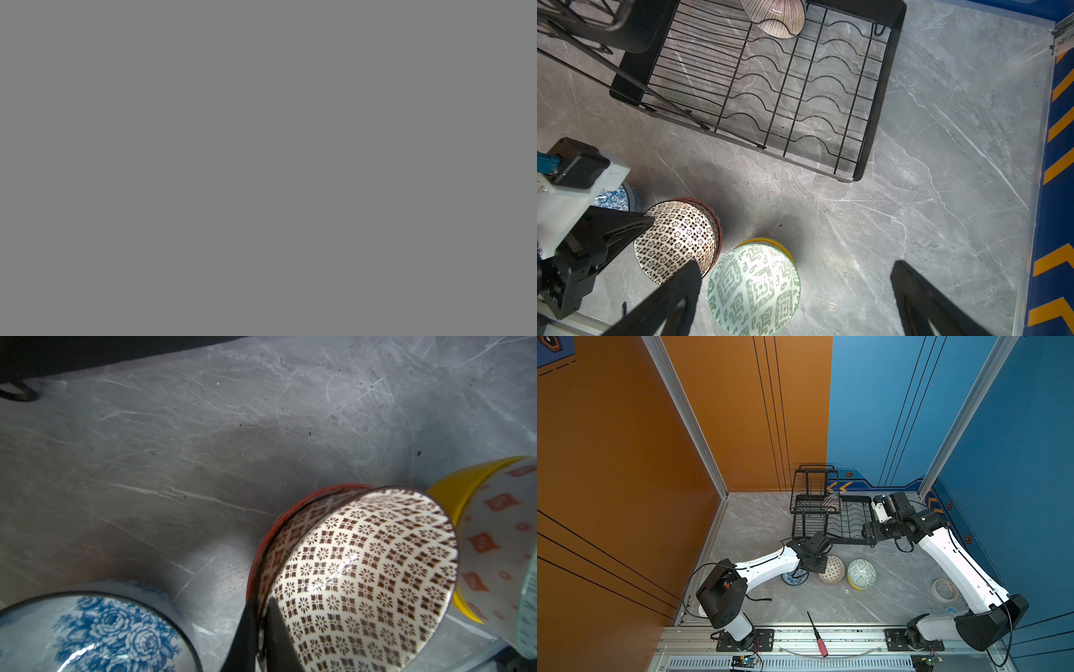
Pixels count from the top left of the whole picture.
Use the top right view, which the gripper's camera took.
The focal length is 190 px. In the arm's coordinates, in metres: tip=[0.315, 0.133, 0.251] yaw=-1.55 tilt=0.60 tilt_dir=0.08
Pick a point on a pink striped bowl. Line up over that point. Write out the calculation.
Pink striped bowl: at (774, 17)
Where the gripper would land: (802, 213)
Error right in the image ≈ -0.049 m
Error up in the image ≈ 0.332 m
Image right, in the arm's axes = (cos(yaw), sin(yaw)) = (cos(-1.55), sin(-1.55)) = (0.021, -1.000)
Image up, in the arm's axes = (-sin(yaw), cos(yaw)) = (1.000, 0.021)
Move = error right × image right + error up × image up = -0.049 × (0.021, -1.000) + 0.332 × (1.000, 0.021) = (0.331, 0.056) m
Target = tip + move = (0.315, 0.133) + (0.331, 0.056) = (0.646, 0.189) m
Distance to move = √(0.331² + 0.056²) = 0.336 m
Already lined up (within 0.02 m)? 0.336 ≥ 0.02, so no
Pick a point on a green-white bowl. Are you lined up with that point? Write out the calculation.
Green-white bowl: at (753, 287)
Where the gripper would land: (802, 213)
Error right in the image ≈ -0.073 m
Error up in the image ≈ -0.098 m
Image right, in the arm's axes = (cos(yaw), sin(yaw)) = (cos(-1.55), sin(-1.55)) = (0.021, -1.000)
Image up, in the arm's axes = (-sin(yaw), cos(yaw)) = (1.000, 0.021)
Move = error right × image right + error up × image up = -0.073 × (0.021, -1.000) + (-0.098) × (1.000, 0.021) = (-0.100, 0.071) m
Target = tip + move = (0.315, 0.133) + (-0.100, 0.071) = (0.215, 0.204) m
Distance to move = √((-0.100)² + 0.071²) = 0.123 m
Lined up (within 0.02 m)? 0.123 ≥ 0.02, so no
